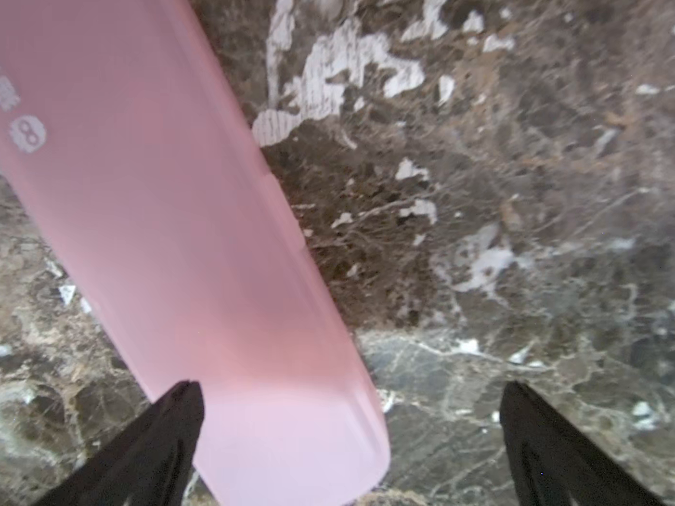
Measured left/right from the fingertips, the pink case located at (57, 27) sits 9.8 cm to the left.
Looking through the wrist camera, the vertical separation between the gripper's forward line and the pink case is 9.2 cm up.
